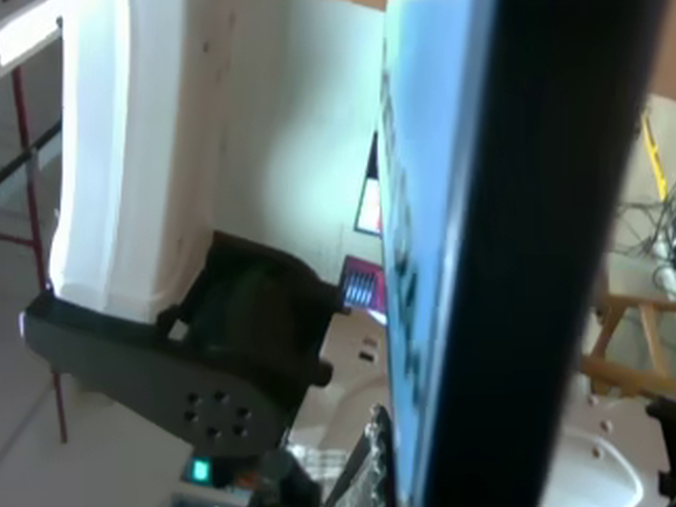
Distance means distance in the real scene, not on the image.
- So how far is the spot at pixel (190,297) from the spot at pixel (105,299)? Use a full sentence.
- The distance from the spot at pixel (190,297) to the spot at pixel (105,299) is 4.3 cm.
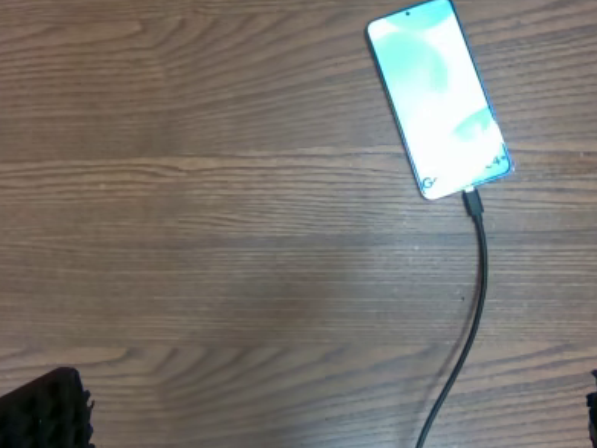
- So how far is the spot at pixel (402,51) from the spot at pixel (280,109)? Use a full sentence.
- The distance from the spot at pixel (402,51) to the spot at pixel (280,109) is 11.2 cm.
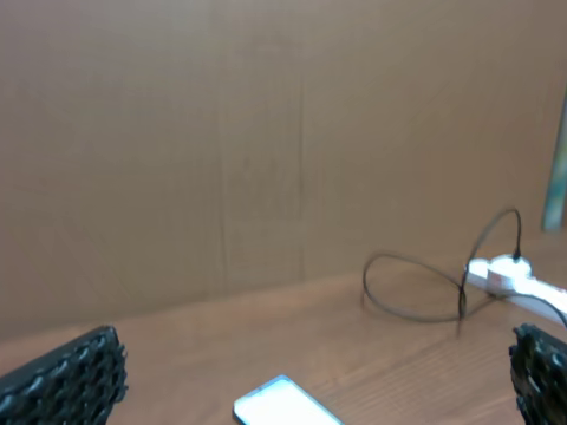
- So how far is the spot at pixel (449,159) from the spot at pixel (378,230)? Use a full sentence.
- The distance from the spot at pixel (449,159) to the spot at pixel (378,230) is 21.7 cm.
